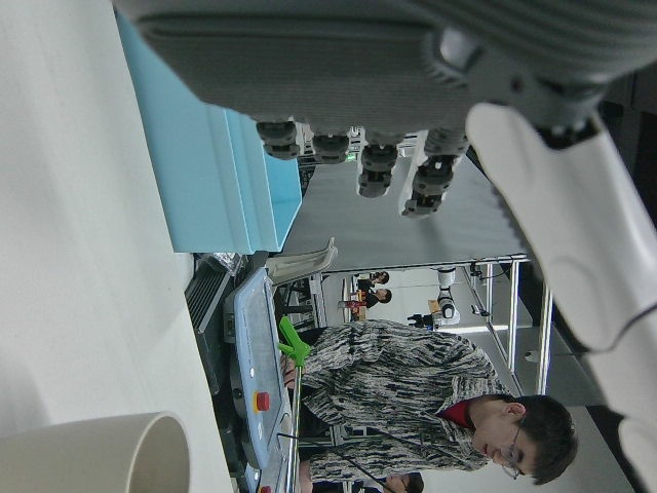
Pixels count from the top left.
> Which is at less depth: the point at <546, 157> or the point at <188, 128>?
point at <546, 157>
> Find which of the point at <56, 299> and the point at <259, 380> lies farther from the camera.
point at <259, 380>
> I want to know how far the patterned shirt at pixel <411, 390> is from the camera. Measure in centimeters. Number only.
156.9
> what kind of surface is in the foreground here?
it's a plain white surface, like a tabletop.
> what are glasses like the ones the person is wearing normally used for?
helping someone see clearly
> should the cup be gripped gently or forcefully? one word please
gently
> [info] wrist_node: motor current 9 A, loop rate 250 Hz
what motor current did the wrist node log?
the wrist node logged a motor current of 9 A.
> Measure the point at <56, 299> to the patterned shirt at pixel <411, 390>, straight line. Measure in centimeters. Number only.
138.6
